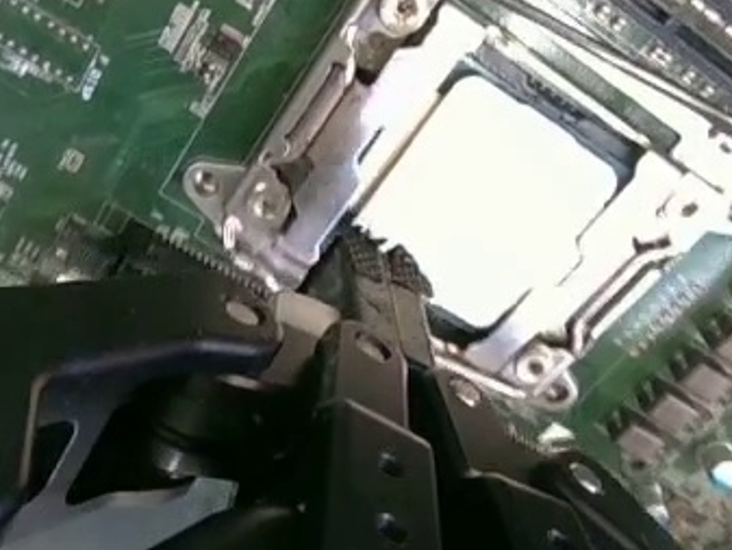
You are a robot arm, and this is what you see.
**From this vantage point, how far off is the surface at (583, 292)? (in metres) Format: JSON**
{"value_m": 0.19}

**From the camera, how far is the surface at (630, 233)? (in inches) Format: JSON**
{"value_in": 7}

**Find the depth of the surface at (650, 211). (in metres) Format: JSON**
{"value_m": 0.18}

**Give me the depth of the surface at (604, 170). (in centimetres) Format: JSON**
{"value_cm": 17}

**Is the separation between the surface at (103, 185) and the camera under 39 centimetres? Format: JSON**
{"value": true}

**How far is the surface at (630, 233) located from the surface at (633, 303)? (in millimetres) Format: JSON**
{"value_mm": 21}

